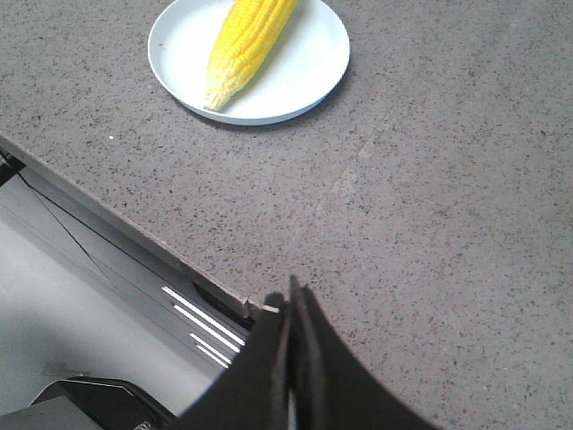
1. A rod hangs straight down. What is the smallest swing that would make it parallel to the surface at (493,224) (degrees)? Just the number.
90
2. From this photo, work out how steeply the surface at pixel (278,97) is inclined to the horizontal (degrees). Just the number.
1
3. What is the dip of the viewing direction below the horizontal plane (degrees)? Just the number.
61
